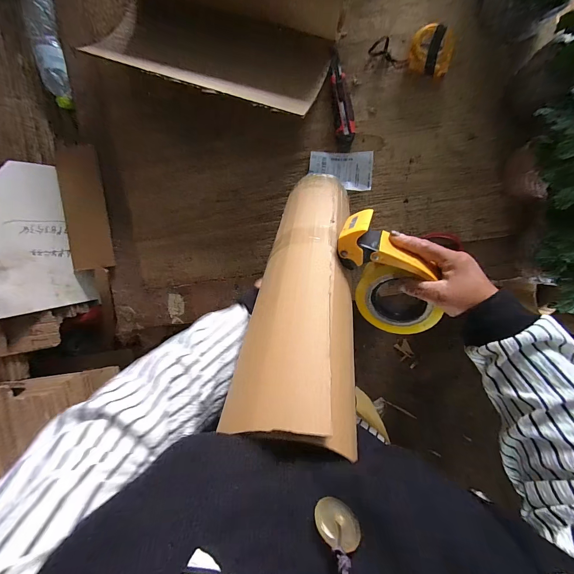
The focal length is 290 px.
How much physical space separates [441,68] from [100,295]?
861 mm

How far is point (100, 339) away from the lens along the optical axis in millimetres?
764

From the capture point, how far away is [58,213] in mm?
653

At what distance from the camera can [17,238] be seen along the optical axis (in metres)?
0.594

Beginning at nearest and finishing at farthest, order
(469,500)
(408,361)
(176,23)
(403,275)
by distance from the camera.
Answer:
(469,500), (403,275), (176,23), (408,361)

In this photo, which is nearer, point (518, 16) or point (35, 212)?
point (518, 16)

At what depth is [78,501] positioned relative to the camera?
0.185 meters

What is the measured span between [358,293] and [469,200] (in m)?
0.348

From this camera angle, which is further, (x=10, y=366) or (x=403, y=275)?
(x=10, y=366)

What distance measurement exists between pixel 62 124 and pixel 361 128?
665 millimetres

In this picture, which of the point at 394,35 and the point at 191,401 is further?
the point at 394,35

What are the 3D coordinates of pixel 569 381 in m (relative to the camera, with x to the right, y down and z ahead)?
(0.271, 0.091, 0.273)

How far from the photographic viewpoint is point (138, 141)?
24.37 inches

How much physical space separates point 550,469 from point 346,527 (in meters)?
0.235

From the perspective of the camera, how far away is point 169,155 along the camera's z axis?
61.4 cm

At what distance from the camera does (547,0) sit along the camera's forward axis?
1.432 ft

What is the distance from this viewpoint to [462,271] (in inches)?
12.98

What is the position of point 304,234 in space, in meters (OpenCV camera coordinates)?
(0.023, -0.070, 0.382)

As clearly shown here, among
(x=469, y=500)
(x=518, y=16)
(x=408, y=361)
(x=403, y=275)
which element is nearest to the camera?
(x=469, y=500)

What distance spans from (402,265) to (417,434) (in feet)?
3.728

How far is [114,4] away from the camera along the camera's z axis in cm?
57.7

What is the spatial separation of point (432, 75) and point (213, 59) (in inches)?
18.87

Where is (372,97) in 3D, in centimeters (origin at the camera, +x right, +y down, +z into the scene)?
(16.7, -37.2, 56.1)
